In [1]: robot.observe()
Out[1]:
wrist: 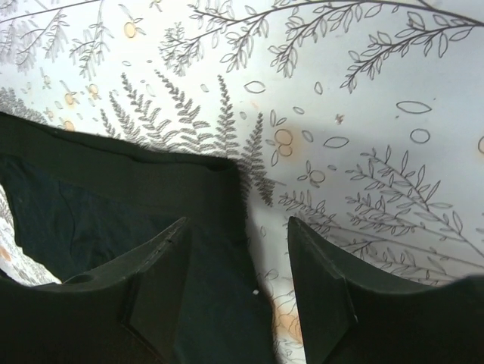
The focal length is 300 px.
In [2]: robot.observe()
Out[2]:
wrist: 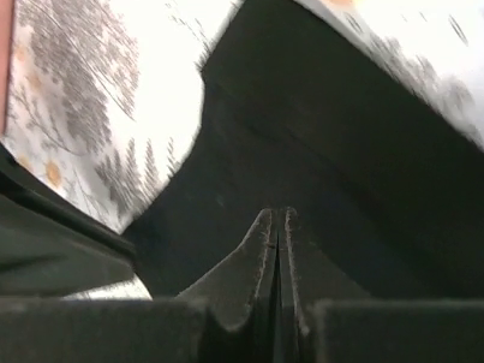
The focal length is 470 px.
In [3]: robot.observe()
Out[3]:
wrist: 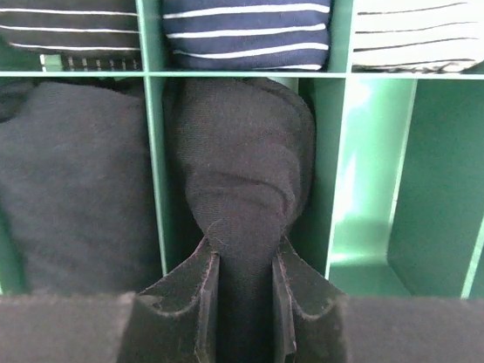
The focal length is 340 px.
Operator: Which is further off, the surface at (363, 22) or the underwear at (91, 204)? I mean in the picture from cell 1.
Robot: underwear at (91, 204)
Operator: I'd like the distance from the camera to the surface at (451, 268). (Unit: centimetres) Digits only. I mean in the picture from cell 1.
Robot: 12.4
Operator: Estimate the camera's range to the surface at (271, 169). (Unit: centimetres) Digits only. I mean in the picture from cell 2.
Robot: 19.9
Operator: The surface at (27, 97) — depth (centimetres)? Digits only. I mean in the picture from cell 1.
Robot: 24.8
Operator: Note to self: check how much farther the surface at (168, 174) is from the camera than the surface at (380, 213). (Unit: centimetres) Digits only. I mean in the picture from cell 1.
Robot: 4.5
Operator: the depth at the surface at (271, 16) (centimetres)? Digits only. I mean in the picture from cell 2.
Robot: 18.3
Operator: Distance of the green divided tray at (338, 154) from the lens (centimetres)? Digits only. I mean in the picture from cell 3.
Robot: 11.1
